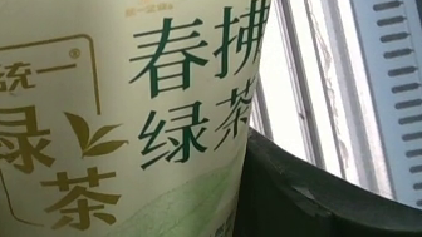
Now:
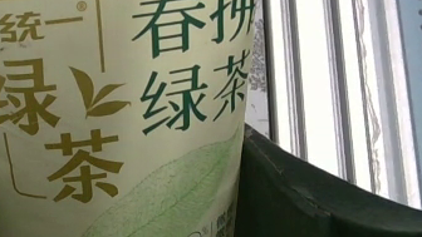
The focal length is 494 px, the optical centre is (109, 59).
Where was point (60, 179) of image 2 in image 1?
moved
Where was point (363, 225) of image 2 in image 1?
on the gripper
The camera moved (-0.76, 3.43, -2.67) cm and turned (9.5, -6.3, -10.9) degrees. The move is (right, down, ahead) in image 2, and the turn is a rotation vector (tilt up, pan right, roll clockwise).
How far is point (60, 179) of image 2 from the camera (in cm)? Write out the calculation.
Match in image 1: it moved, so can't triangulate
Depth by eye ≈ 9.3 cm
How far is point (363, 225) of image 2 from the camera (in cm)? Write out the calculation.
Match in image 1: it moves with the camera, so can't triangulate
Depth by eye ≈ 6.4 cm
